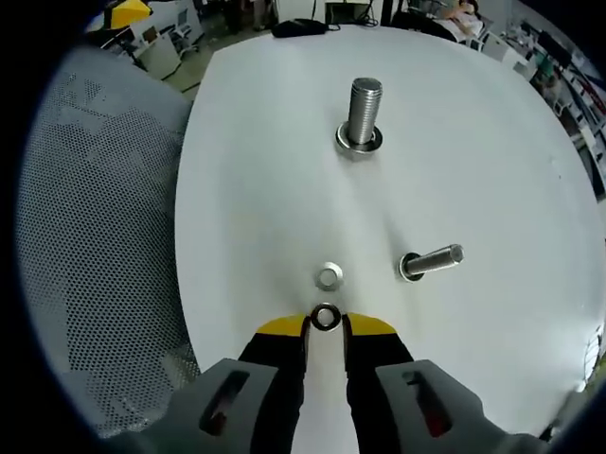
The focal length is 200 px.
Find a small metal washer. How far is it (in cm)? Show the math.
Position in the image: (329, 269)
Endpoints: (322, 289), (338, 266)
Apparent span = √((338 - 322)² + (289 - 266)²) = 28 px
Actual span ≈ 1.9 cm
Distance = focal length · actual span / apparent span = 200 · 1.9 / 28 = 13.6 cm
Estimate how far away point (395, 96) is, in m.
0.182
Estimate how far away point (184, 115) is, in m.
0.197
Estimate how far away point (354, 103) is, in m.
0.109
